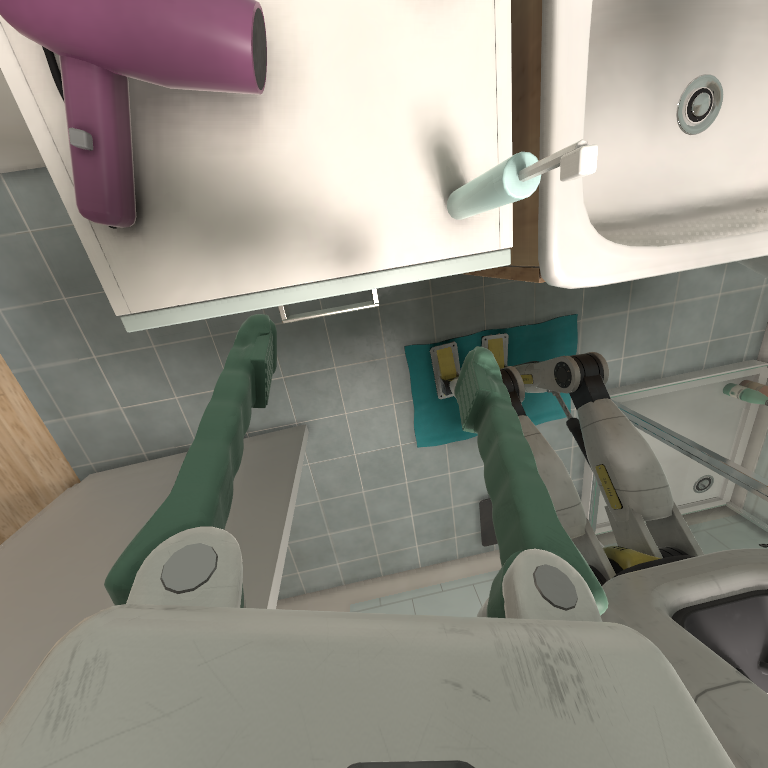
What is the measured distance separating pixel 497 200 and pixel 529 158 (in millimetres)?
32

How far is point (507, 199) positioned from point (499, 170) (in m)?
0.020

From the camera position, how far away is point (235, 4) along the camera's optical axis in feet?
0.738

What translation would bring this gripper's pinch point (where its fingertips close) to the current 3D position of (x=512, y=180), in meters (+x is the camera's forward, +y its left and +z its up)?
(0.049, -0.096, 0.128)

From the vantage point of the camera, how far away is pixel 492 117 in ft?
1.053

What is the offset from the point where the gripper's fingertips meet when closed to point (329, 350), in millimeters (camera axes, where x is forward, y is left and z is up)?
(1040, 198, 112)

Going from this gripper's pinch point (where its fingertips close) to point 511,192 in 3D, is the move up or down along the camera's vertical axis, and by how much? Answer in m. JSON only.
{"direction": "up", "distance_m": 0.121}

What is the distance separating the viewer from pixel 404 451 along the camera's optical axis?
1.416 metres

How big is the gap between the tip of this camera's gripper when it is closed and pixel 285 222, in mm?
236

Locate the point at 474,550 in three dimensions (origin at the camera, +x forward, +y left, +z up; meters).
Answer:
(1.685, -0.471, -0.866)

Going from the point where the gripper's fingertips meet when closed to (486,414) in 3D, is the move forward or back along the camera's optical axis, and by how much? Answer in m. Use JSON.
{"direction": "back", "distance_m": 0.034}

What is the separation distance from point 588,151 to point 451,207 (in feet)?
0.593

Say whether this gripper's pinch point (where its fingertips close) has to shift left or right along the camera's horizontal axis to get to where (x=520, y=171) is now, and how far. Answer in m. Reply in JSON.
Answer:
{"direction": "right", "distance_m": 0.100}

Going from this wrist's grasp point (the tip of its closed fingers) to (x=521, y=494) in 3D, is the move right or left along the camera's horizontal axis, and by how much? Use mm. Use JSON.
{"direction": "right", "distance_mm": 48}

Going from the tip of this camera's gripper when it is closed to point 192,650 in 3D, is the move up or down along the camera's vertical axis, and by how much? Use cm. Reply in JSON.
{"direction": "down", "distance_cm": 5.0}

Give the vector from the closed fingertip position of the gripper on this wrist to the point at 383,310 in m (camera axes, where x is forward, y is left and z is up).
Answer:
(1.012, -0.005, 0.256)

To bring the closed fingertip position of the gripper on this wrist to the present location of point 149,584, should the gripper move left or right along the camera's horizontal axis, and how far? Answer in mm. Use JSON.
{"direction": "left", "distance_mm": 36}

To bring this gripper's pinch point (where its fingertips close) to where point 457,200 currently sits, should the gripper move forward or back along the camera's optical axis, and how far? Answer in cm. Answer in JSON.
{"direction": "forward", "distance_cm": 13.5}

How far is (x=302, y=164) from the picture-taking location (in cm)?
31.5

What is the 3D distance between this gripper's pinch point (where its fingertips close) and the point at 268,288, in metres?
0.230
